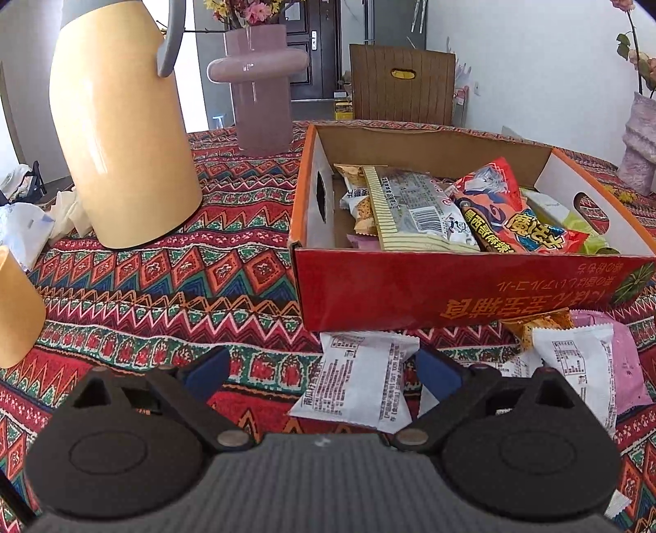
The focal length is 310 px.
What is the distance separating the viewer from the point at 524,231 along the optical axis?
0.710 ft

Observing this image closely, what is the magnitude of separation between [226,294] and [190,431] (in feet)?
0.553

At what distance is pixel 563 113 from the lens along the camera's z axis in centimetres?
78.2

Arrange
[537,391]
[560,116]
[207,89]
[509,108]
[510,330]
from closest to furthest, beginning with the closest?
[537,391] < [510,330] < [560,116] < [509,108] < [207,89]

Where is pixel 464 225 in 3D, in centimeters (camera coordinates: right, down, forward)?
(11.1, -3.8, 22.3)

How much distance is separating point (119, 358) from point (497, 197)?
1.090 ft

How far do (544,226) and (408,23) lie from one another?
9.750 ft

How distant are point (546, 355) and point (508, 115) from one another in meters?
1.569

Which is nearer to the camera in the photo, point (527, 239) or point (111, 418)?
point (111, 418)

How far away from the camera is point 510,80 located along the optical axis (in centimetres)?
109.1

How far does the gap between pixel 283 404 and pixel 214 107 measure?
116.42 inches

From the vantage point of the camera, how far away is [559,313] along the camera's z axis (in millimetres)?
165

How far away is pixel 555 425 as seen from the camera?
0.051 meters

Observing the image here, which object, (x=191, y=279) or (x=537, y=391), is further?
(x=191, y=279)

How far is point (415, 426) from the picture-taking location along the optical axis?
0.064m

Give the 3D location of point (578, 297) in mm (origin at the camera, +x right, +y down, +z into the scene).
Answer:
(190, 17, 169)

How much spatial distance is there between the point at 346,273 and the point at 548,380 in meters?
0.106

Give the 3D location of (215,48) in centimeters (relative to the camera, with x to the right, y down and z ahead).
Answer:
(-103.5, -213.6, 220.2)

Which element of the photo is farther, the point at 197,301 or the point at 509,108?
the point at 509,108

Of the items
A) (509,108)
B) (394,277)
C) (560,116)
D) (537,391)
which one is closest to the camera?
(537,391)

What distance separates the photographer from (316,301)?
0.171 m

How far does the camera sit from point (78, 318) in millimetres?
203

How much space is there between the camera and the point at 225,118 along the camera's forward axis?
2699 millimetres
